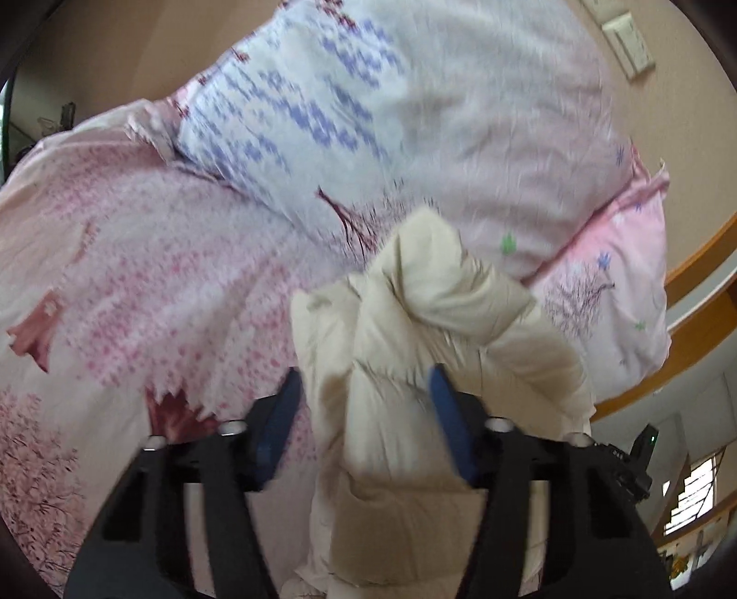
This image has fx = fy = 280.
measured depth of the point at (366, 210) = 20.8cm
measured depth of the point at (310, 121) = 16.9cm
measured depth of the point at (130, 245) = 13.2cm
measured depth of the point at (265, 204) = 22.4cm
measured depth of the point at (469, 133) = 18.4cm
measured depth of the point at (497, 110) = 17.3cm
